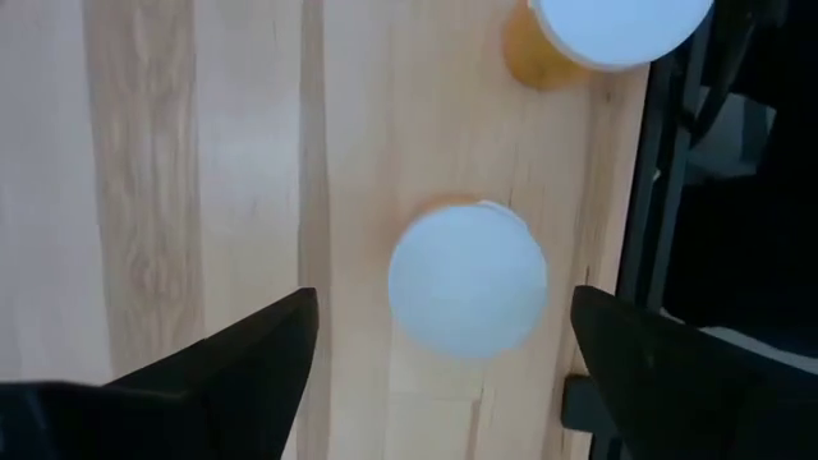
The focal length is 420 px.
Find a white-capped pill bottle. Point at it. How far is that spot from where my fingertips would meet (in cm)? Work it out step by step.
Where the fingertips would meet: pixel (450, 308), depth ≈ 11.0 cm
White-capped pill bottle: pixel (467, 277), depth ≈ 11.2 cm
Ahead = object depth - fingertip depth = 11.2 - 11.0 = 0.2 cm
Right of the fingertips ≈ 0.5 cm
Down from the fingertips ≈ -0.8 cm
Distance = √(ahead² + right² + down²) = √(0.2² + 0.5² + (-0.8)²) = 1.0 cm
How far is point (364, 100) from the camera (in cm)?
16.7
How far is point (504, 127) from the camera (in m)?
0.17
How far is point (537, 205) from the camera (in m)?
0.17
